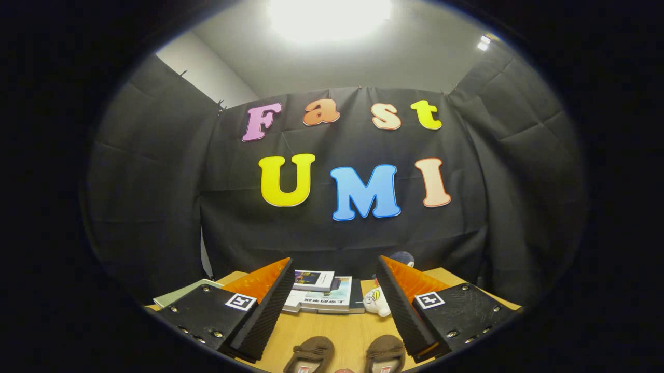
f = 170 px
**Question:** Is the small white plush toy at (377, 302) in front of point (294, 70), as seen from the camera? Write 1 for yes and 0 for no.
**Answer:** 1

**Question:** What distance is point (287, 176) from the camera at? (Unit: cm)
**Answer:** 92.0cm

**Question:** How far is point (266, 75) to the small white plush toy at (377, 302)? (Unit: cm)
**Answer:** 273.8cm

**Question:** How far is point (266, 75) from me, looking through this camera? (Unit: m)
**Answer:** 1.607m

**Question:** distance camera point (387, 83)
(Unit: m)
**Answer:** 1.770m

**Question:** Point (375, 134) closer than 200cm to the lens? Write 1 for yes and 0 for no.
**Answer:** 1

